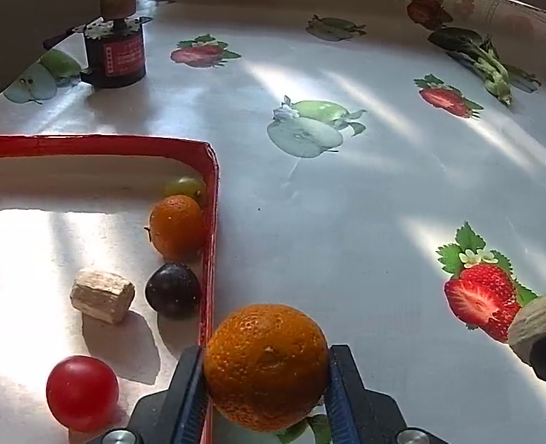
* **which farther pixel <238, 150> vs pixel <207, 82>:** pixel <207, 82>
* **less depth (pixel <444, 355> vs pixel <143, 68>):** pixel <444, 355>
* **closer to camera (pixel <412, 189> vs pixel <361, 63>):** pixel <412, 189>
